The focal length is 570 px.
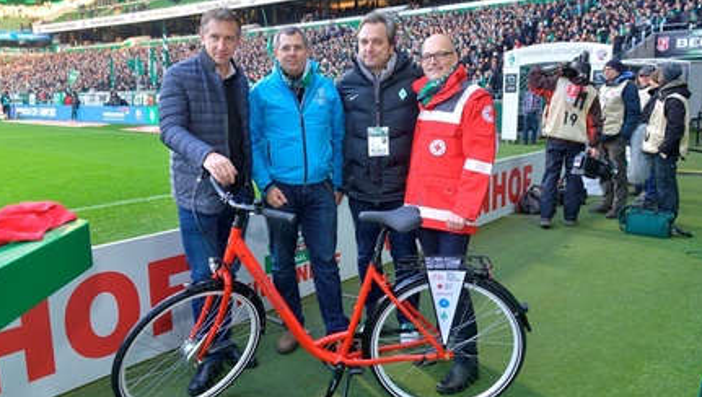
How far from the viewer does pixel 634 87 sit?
725 cm

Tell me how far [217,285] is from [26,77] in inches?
2004

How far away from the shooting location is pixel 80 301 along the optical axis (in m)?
3.24

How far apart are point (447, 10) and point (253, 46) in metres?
12.0

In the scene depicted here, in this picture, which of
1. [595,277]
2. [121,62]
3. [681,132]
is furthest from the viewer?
[121,62]

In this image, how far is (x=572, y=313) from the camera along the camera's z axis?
4.13m

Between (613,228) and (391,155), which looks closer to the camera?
(391,155)

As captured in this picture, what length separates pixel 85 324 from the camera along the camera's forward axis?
3.28m

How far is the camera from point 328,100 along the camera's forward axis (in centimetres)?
345

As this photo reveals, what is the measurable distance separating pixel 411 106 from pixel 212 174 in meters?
1.25

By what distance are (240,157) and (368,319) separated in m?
1.26

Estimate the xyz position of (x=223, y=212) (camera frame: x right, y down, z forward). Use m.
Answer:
(-0.75, 0.08, 3.36)

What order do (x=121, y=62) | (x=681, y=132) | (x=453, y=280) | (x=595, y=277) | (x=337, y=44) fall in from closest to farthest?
1. (x=453, y=280)
2. (x=595, y=277)
3. (x=681, y=132)
4. (x=337, y=44)
5. (x=121, y=62)

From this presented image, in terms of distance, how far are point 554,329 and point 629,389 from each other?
2.65 feet

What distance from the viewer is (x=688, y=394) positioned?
3035 mm

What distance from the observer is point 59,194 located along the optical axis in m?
9.08

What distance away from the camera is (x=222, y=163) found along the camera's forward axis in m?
2.85

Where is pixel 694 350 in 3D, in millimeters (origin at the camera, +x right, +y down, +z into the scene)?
(2107, 934, 3516)

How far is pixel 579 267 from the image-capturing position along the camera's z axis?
202 inches

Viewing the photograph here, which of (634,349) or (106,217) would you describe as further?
(106,217)

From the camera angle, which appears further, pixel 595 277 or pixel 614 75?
pixel 614 75

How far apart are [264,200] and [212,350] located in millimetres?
878

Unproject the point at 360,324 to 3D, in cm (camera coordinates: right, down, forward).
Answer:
(5, 68, 308)
